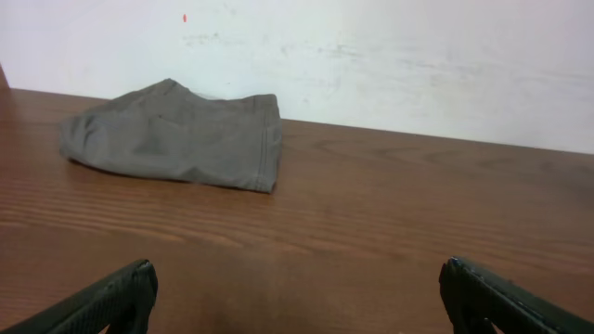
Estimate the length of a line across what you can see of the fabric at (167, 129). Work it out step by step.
True size ≈ 28.4 cm
Edge pixels: (70, 118), (280, 143)
Size in the image = √((280 − 70)² + (143 − 118)²) = 211 px
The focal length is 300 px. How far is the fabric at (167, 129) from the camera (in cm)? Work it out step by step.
Distance from the camera = focal length × true size ÷ size in the image = 300 × 28.4 ÷ 211 = 40.4 cm
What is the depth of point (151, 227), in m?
0.321
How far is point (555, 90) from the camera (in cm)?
57.4
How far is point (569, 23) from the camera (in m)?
0.510
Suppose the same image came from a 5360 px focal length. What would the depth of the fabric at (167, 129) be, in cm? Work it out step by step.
Distance from the camera = focal length × true size ÷ size in the image = 5360 × 28.4 ÷ 211 = 721.4 cm
